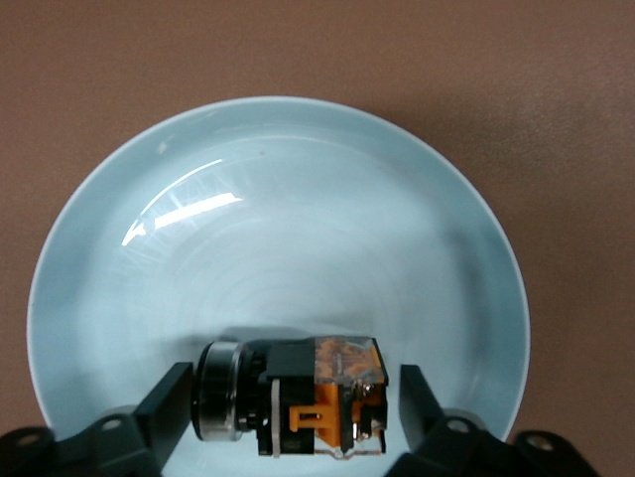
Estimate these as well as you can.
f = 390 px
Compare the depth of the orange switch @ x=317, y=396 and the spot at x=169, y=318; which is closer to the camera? That would be the orange switch @ x=317, y=396.
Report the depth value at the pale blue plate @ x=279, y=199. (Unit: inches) It's 5.7 in away.
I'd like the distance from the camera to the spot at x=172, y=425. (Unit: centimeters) About 13.2 cm from the camera.
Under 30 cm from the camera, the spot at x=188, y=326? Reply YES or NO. YES
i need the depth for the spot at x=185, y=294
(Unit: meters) Maybe 0.153 m.
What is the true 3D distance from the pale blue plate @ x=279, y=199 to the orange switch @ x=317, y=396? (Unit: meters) The distance is about 0.071 m.
